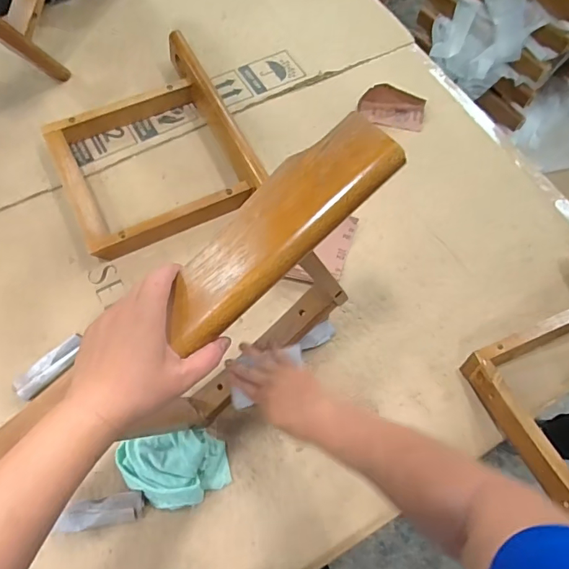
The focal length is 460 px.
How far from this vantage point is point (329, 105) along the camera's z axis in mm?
922

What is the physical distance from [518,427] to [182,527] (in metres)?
0.480

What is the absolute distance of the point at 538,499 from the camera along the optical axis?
32.0 centimetres

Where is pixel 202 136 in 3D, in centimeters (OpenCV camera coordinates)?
(-15.9, -28.7, 88.3)

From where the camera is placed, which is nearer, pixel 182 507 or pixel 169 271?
pixel 169 271

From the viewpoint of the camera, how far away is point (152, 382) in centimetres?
33.4

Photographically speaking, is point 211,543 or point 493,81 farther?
point 493,81

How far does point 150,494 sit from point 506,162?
0.863 meters

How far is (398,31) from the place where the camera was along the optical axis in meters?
1.047

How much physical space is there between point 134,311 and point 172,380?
6.0 centimetres

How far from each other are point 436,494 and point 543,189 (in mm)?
743

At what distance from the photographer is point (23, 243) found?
0.771 metres

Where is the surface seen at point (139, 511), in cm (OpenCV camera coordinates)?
(-19.8, 31.0, 62.2)

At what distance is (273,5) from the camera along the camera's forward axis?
1.046 m

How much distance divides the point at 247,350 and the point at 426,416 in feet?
0.964

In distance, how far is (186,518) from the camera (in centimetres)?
62.4

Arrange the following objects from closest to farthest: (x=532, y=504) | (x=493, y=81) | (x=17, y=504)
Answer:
(x=17, y=504) < (x=532, y=504) < (x=493, y=81)

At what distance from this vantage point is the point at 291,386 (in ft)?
1.851

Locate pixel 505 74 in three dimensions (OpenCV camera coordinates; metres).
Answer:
(0.673, -0.639, 1.387)

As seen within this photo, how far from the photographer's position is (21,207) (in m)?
0.807

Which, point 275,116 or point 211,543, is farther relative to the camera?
point 275,116

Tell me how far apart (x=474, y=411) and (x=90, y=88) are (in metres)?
0.941

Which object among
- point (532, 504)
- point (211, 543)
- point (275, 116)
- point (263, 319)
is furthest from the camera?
point (275, 116)
